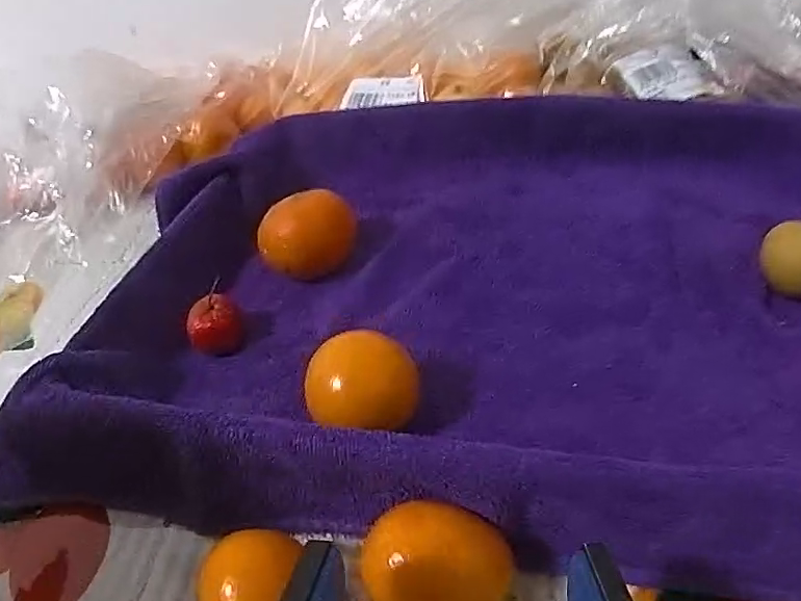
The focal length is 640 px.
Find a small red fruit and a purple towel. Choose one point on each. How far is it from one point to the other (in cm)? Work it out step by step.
Small red fruit: at (212, 320), depth: about 22.7 cm
Purple towel: at (559, 259), depth: about 24.1 cm
Difference in the image plane: about 13.3 cm
Depth difference = 24.1 - 22.7 = 1.4 cm
Straight-line distance = sqrt(difference in the image plane^2 + depth difference^2) = sqrt(13.3^2 + 1.4^2) = 13.4 cm
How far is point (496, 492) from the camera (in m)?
0.144
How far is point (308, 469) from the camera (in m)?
0.159
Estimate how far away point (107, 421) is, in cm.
17.8
